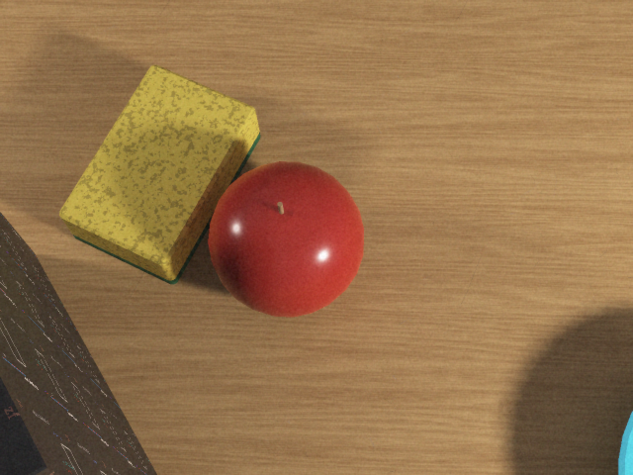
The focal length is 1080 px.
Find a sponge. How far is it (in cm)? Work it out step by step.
Pixel: (161, 173)
Opposite edges: (113, 256), (209, 88)
Size in pixels = √((209 - 113)² + (256 - 88)²) = 193 px
Actual size ≈ 10.9 cm
Depth = focal length × actual size / size in pixels = 1080 × 10.9 / 193 = 61.0 cm
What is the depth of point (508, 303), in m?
0.595
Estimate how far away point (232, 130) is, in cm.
60.1
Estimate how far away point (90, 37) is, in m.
0.668
